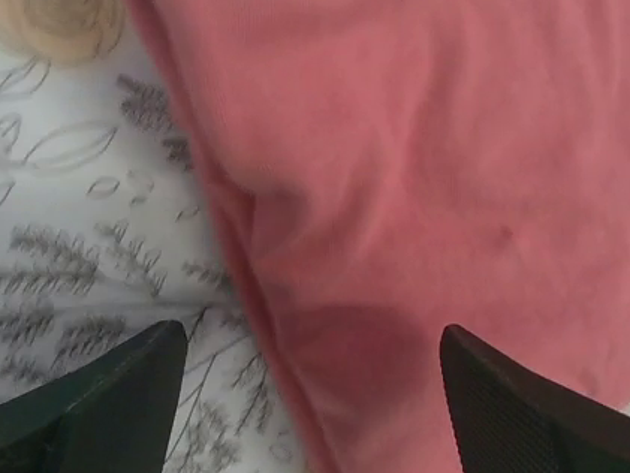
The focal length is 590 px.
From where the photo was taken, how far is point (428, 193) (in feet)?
0.494

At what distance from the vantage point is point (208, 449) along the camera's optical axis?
6.46 inches

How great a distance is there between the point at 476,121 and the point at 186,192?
77 mm

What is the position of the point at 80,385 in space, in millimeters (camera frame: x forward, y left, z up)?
(98, 40, -25)

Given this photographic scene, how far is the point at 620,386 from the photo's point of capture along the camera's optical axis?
0.654 feet

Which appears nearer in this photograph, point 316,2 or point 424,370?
point 316,2

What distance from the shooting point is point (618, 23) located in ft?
0.589

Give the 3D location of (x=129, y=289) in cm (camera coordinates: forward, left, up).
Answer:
(14.3, 4.5, -1.3)

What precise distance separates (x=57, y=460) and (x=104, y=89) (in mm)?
82

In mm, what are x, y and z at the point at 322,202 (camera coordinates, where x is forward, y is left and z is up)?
(129, -2, 7)

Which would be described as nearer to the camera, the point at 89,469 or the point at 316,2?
the point at 89,469

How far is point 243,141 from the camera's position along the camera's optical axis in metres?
0.112

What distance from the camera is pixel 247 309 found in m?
0.157

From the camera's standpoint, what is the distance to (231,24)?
105 millimetres

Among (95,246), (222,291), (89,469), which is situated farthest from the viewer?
(222,291)

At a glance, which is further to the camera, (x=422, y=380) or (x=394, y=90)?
(x=422, y=380)

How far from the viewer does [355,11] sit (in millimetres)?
124

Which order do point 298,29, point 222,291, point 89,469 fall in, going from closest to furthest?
point 89,469
point 298,29
point 222,291

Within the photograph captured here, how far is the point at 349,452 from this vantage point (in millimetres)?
152

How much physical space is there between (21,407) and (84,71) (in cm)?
7.4

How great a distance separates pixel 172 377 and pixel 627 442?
0.333 feet

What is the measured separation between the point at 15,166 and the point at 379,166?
0.079m
